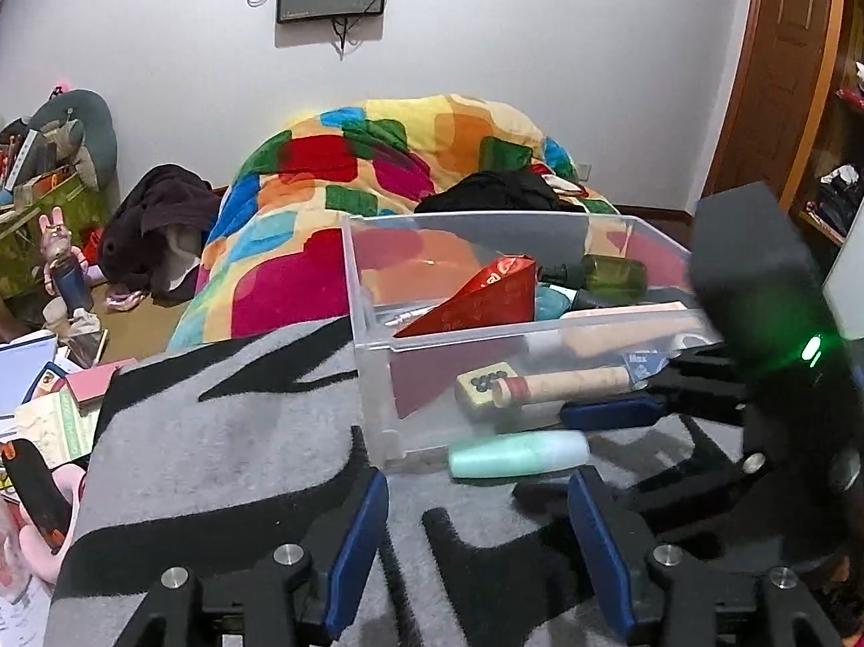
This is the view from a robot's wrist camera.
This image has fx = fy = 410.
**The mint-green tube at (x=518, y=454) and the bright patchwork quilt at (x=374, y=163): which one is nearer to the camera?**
mint-green tube

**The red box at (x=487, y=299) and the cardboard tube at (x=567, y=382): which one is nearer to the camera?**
cardboard tube

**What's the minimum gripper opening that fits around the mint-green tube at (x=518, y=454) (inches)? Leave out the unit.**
0.9

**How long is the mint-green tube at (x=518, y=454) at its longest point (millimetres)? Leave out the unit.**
73

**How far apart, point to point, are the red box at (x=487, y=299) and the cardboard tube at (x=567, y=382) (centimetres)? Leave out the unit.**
7.1

